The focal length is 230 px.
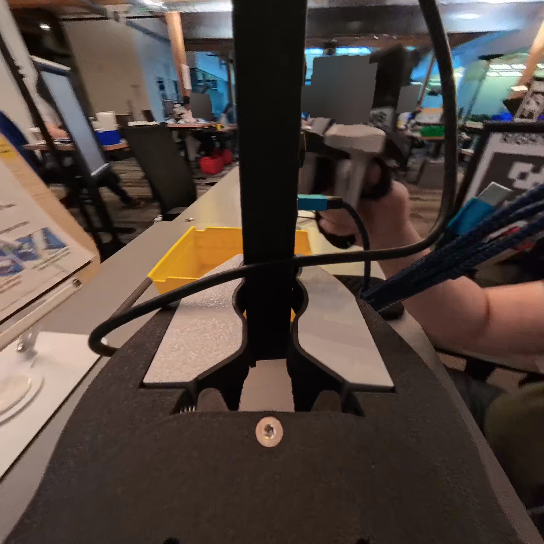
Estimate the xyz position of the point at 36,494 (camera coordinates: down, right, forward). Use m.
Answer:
(0.042, -0.045, 0.043)

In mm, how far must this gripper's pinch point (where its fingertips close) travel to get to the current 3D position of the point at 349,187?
98

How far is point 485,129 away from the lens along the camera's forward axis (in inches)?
23.88

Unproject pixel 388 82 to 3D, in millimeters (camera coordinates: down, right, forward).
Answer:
(-185, 113, 223)

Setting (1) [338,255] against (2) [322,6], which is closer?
(1) [338,255]

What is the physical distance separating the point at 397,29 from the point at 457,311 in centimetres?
692.5

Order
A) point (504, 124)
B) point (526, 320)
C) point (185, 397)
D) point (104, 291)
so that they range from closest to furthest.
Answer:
point (185, 397) < point (526, 320) < point (104, 291) < point (504, 124)

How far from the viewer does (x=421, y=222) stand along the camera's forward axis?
2.567 m

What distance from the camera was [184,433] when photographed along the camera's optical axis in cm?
4.9

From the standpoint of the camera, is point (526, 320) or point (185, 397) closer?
point (185, 397)

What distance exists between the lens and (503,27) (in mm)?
4190

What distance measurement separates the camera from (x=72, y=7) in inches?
174.92

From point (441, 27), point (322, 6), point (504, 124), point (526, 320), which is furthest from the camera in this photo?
point (322, 6)

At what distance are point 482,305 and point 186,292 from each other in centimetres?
40.4

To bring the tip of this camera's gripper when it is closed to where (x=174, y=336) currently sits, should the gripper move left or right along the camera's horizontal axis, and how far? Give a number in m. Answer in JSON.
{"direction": "left", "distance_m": 0.031}

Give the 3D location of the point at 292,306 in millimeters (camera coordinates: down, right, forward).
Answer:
(17, 10, 110)

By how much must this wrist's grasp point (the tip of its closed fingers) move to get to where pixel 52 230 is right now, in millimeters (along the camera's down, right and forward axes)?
(-48, -298, 166)

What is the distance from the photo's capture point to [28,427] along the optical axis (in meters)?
0.286

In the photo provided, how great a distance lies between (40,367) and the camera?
0.353m

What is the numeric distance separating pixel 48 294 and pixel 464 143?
5891 millimetres

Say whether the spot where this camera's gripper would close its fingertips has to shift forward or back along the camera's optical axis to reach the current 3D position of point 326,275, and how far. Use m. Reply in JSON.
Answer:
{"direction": "back", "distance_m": 0.036}

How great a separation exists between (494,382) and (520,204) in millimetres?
1438

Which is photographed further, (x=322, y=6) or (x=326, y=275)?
(x=322, y=6)

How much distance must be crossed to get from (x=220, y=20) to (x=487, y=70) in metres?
5.483

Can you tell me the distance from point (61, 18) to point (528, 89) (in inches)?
318.95

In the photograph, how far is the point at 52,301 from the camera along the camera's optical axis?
276 millimetres

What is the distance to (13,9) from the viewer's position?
14.257ft
